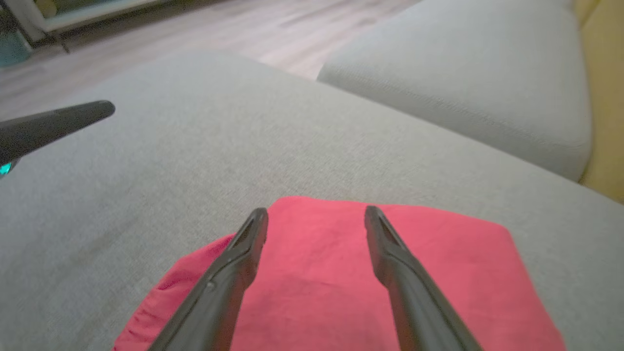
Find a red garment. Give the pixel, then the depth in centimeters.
[341, 273], 18.5 centimetres
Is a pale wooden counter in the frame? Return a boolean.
false
